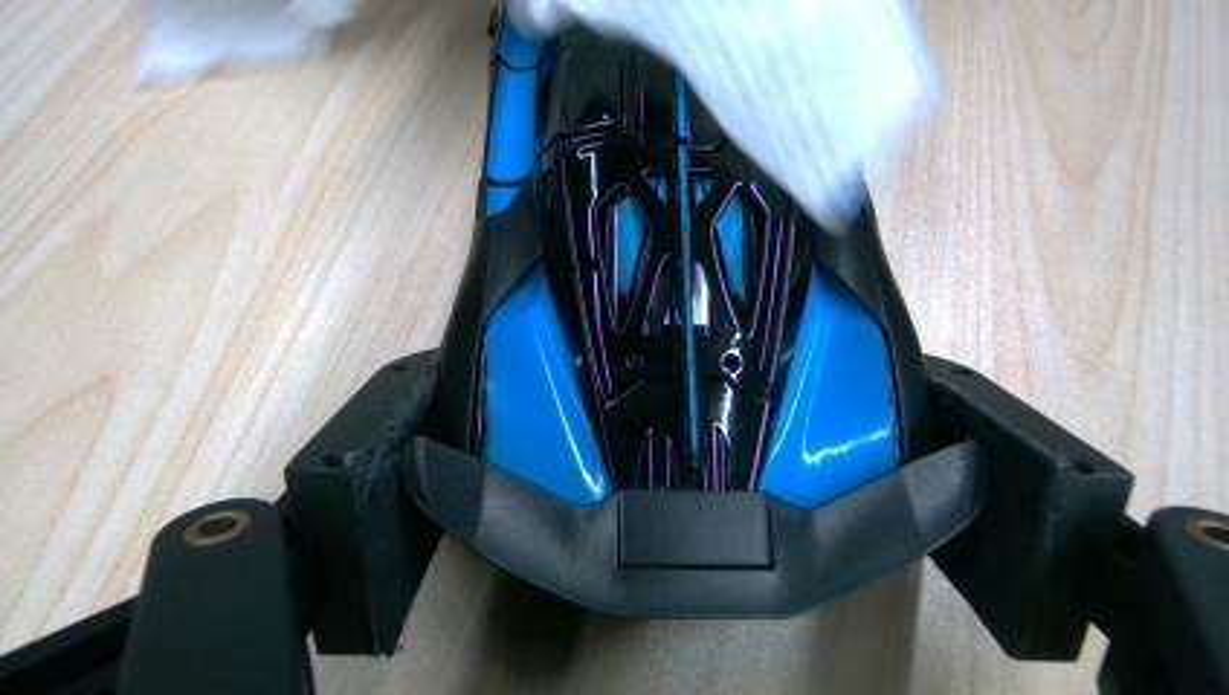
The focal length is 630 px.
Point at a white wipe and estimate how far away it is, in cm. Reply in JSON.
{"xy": [207, 36], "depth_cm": 14.7}
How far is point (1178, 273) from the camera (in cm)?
12.1
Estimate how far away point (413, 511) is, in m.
0.074
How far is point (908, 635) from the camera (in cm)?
9.4
